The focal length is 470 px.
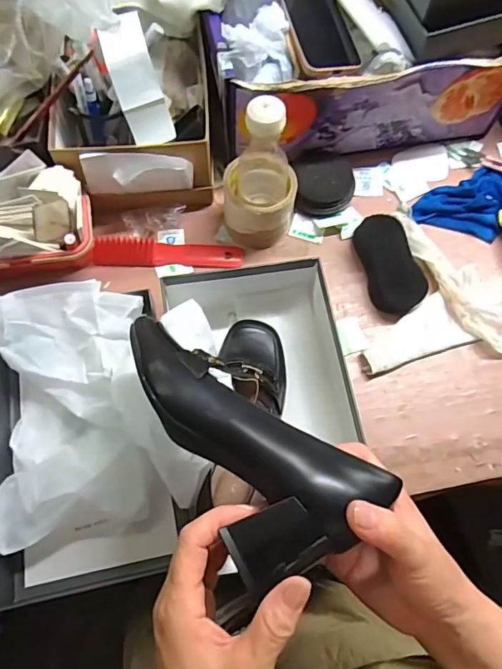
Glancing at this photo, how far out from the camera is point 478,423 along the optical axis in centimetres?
54.2

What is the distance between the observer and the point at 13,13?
1.726 feet

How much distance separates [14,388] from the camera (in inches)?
21.33

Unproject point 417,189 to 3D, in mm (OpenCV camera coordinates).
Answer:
(234, -204, 661)

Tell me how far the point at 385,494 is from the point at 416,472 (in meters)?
0.251

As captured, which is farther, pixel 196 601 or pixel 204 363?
pixel 204 363

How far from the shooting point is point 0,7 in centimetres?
51.7

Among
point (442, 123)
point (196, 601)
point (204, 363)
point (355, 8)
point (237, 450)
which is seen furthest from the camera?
point (442, 123)

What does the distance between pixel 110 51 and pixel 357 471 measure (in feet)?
1.711

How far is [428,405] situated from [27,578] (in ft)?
1.535

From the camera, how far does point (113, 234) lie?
0.617 meters

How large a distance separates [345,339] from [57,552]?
0.399 meters

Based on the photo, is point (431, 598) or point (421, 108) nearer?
point (431, 598)

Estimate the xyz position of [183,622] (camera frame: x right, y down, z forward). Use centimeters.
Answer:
(-3.7, 15.6, 25.4)

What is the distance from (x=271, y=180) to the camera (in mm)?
563

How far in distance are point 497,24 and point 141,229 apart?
1.693ft

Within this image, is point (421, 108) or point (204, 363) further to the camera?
point (421, 108)

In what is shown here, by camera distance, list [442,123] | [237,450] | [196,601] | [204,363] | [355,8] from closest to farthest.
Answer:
[196,601]
[237,450]
[204,363]
[355,8]
[442,123]

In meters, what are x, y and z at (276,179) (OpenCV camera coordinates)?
(0.030, -0.185, 0.562)

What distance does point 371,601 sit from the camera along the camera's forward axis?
0.325 m

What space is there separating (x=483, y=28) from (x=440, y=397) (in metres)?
0.468

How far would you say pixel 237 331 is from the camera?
0.530 metres

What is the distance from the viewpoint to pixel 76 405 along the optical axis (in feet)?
1.644
